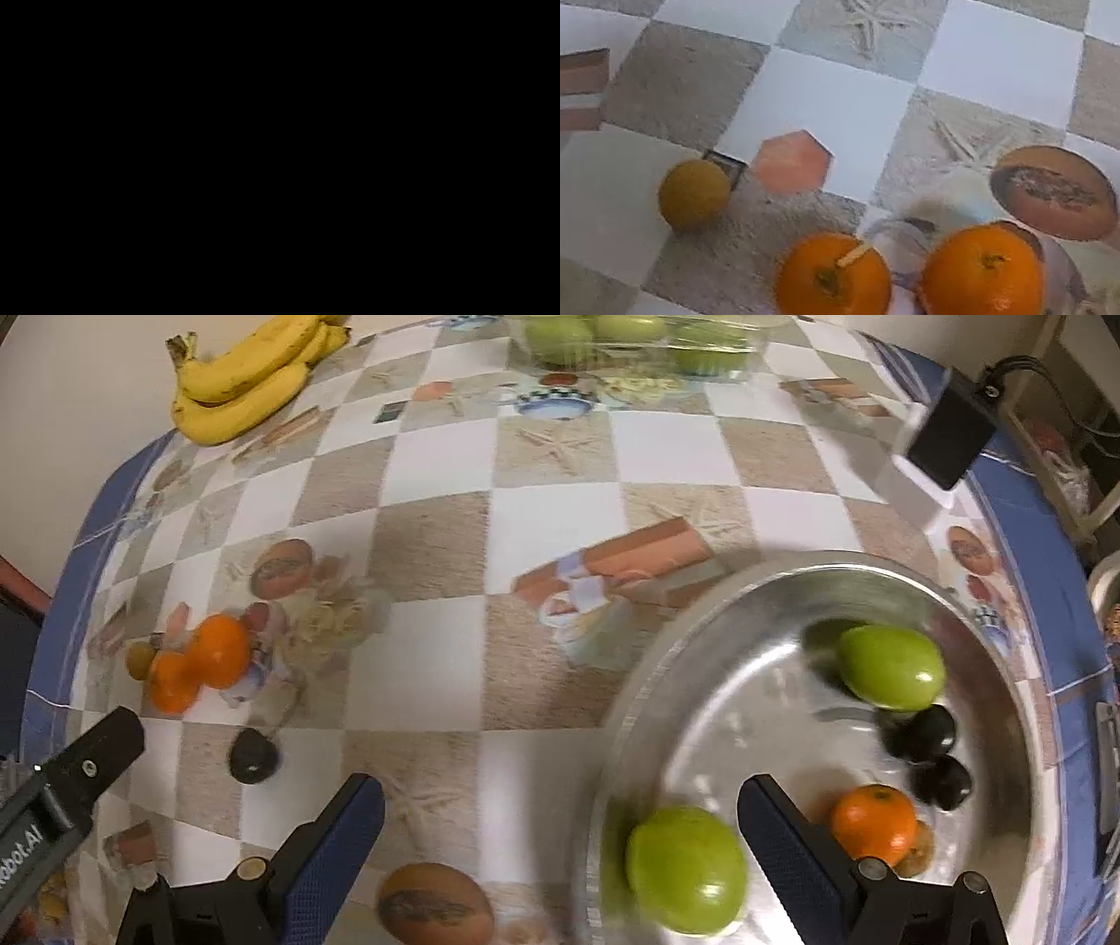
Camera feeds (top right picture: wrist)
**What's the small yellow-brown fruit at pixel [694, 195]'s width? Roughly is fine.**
Roughly 1 inch.

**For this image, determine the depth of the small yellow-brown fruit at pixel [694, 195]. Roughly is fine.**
Roughly 8 inches.

